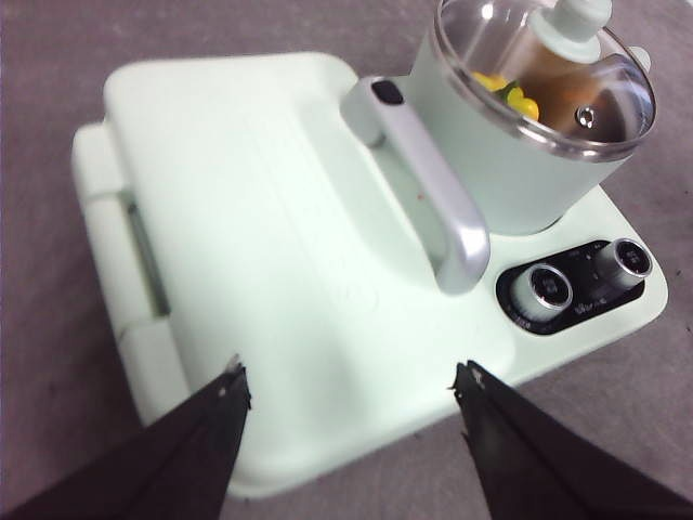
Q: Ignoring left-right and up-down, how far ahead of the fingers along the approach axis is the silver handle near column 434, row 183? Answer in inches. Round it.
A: The gripper's remaining advance to be level with the silver handle near column 434, row 183 is 6 in.
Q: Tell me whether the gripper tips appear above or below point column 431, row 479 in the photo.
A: In the photo, the gripper tips are above point column 431, row 479.
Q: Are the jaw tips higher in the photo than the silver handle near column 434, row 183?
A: No.
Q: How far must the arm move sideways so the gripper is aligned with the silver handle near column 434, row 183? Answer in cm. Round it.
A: The arm's lateral step to align the jaws with the silver handle near column 434, row 183 is 4 cm to the right.
